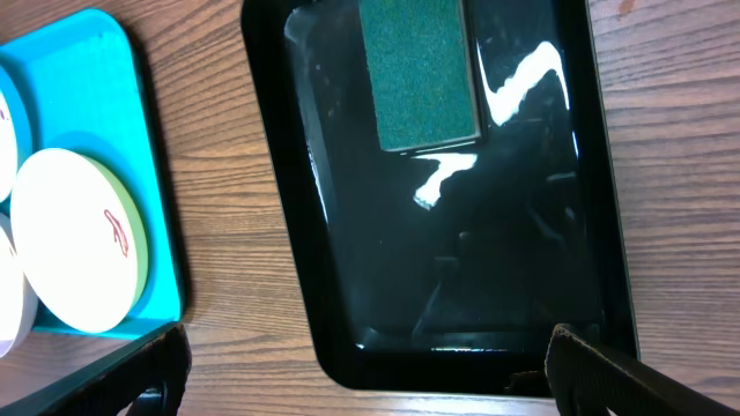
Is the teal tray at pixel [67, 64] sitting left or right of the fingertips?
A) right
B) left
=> B) left
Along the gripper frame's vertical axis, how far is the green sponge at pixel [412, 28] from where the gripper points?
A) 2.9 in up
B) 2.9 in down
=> A) 2.9 in up
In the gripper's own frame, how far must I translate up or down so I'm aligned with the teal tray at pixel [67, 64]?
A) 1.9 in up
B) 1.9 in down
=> A) 1.9 in up
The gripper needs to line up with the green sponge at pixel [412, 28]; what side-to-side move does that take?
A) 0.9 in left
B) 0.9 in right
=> B) 0.9 in right
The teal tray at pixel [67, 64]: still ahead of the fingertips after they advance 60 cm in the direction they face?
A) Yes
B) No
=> B) No
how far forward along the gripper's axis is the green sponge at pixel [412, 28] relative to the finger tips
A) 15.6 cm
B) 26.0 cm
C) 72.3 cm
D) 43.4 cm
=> A) 15.6 cm
